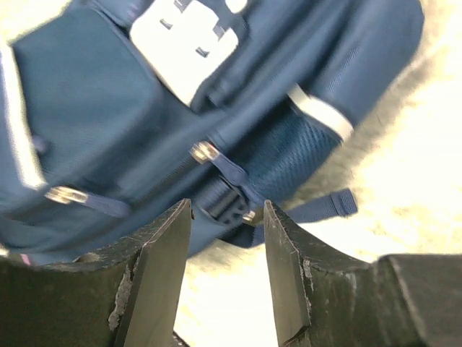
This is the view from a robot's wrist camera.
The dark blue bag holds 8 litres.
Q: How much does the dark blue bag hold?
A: 8 litres
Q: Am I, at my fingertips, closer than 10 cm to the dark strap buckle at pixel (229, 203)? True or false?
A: True
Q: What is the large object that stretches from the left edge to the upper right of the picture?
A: a dark blue fabric bag
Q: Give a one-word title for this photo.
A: Backpack
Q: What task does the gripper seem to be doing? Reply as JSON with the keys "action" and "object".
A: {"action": "reaching to grasp", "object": "strap buckle or zipper pull"}
